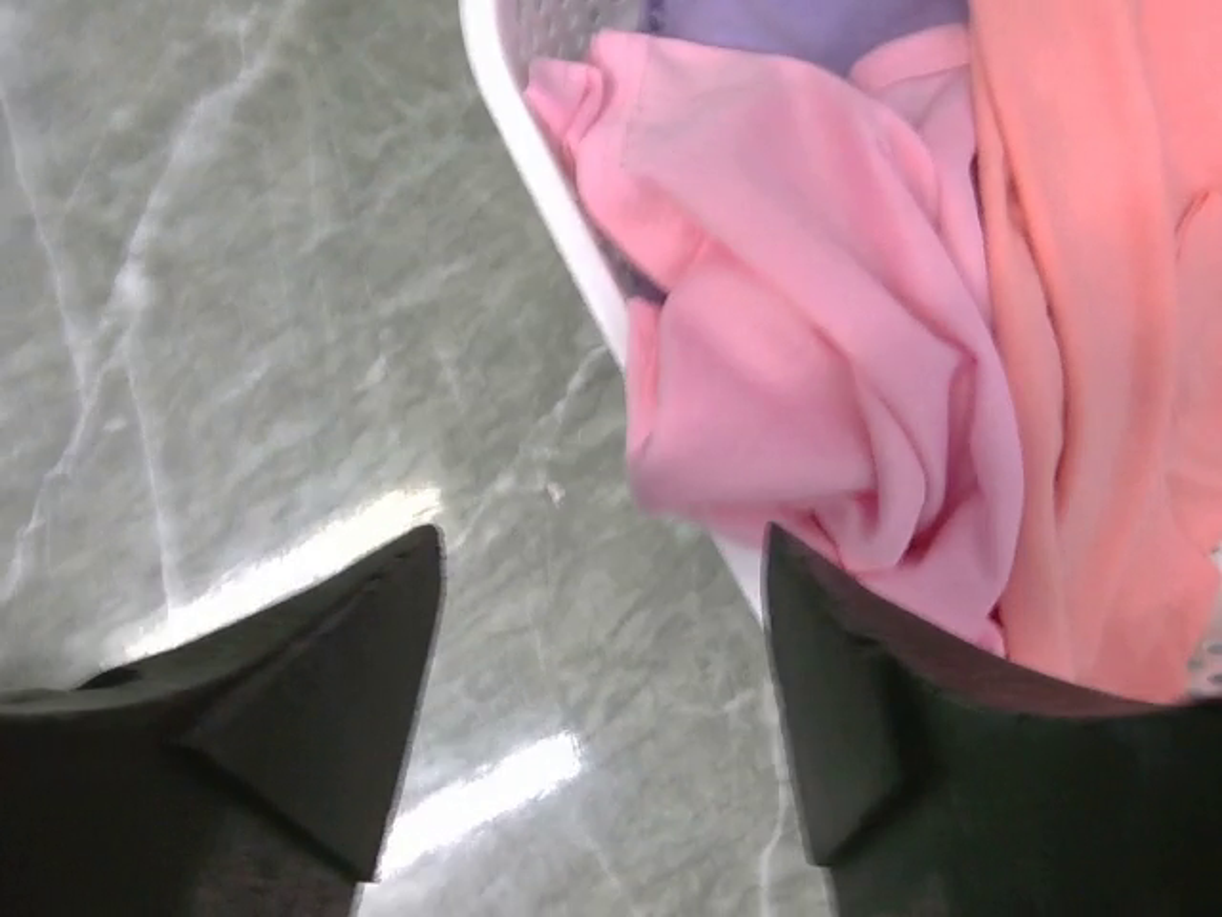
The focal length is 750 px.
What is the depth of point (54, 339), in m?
0.293
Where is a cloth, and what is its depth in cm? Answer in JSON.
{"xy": [816, 377], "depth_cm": 18.7}
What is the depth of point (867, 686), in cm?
8.4
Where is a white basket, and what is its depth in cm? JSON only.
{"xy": [506, 33], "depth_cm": 20.8}
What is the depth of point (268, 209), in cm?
29.3
